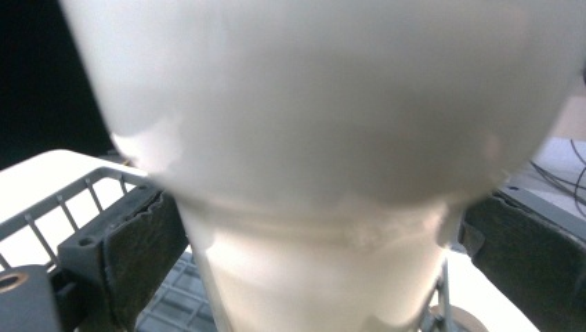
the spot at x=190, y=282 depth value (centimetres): 21.9
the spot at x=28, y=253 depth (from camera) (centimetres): 27.8
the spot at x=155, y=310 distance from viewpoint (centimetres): 20.2
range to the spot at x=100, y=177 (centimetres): 21.1
